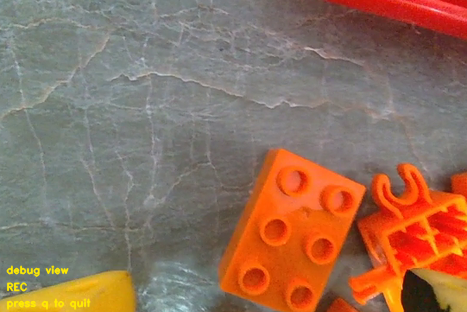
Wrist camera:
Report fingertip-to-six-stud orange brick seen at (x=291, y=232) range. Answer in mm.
20mm
